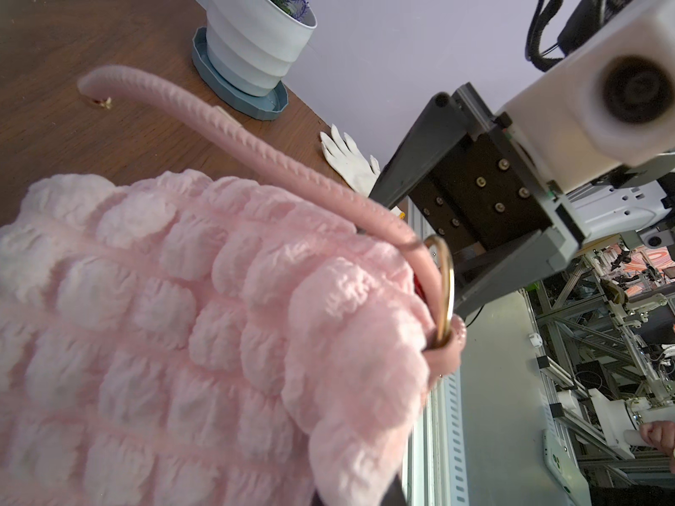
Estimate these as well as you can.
[request] i need the depth for point <301, 33>
[reply] 366 mm
[request] Work out whether point <422, 489> or point <39, 445> is the more distant one.
[reply] point <422, 489>
[request] Report the point-to-point distance between point <422, 489> and point <56, 332>.
[reply] 357 mm
[request] Work out whether point <56, 332> or point <292, 95> is the more distant one.
[reply] point <292, 95>
